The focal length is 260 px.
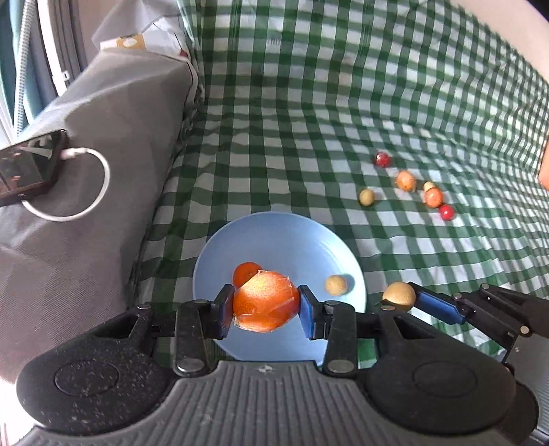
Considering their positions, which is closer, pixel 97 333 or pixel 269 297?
pixel 97 333

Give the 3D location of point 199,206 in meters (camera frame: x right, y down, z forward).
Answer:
(-0.096, -0.032, 0.353)

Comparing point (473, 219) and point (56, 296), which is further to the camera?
point (473, 219)

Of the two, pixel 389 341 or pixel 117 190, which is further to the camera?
pixel 117 190

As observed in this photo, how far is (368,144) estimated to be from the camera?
50.5cm

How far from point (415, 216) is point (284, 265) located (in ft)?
0.867

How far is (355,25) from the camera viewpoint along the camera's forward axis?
42.1cm

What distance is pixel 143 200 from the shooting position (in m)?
0.271

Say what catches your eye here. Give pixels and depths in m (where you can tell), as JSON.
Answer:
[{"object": "plate", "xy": [275, 233], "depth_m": 0.331}, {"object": "loose orange", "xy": [245, 271]}]

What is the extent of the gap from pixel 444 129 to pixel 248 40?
23.59 inches

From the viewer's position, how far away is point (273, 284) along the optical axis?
12.7cm

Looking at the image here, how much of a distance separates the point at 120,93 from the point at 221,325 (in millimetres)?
302

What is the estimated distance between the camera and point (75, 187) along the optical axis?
174mm

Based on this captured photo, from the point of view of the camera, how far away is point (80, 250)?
6.61 inches

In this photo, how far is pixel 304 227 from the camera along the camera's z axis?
333mm

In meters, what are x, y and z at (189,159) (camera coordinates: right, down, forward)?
(-0.133, -0.119, 0.409)

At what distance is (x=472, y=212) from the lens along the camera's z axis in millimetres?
430

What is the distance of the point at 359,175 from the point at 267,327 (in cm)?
39.2
